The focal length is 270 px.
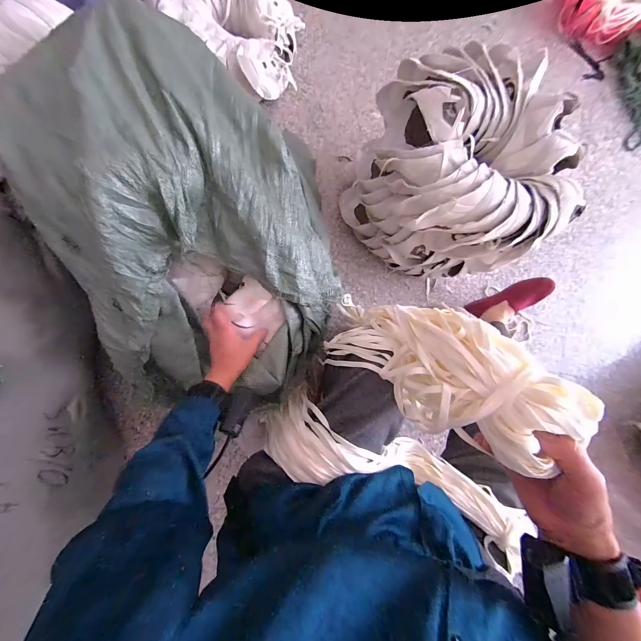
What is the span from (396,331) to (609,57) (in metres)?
1.624

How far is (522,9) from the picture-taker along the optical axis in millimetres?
1087

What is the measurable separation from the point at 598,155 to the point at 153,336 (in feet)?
5.261

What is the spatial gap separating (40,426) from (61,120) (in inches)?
22.39

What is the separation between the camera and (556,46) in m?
1.013

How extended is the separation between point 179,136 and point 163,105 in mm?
47

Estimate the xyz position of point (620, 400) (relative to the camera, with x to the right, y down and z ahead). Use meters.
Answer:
(1.008, 0.269, 0.905)

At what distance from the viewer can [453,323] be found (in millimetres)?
317

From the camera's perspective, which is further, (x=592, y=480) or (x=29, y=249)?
(x=29, y=249)

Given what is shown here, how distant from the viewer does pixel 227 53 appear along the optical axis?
74.4 cm

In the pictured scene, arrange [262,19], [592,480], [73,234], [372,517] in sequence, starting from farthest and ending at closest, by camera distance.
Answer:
[262,19], [73,234], [372,517], [592,480]

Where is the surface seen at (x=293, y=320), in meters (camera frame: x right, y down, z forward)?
(-0.051, 0.000, 0.515)

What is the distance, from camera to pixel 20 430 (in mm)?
533

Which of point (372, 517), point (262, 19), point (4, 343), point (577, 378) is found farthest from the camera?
point (577, 378)

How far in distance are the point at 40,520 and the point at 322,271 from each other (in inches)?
28.66

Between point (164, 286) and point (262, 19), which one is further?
point (262, 19)

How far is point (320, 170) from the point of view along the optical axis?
37.02 inches

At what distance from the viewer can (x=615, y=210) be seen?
3.285 ft

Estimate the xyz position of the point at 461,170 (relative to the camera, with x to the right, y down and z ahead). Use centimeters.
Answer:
(27.3, -29.0, 52.0)

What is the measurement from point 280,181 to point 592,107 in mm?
1408

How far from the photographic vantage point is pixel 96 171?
1.143ft

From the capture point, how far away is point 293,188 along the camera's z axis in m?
0.505

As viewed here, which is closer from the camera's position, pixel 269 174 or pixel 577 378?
pixel 269 174
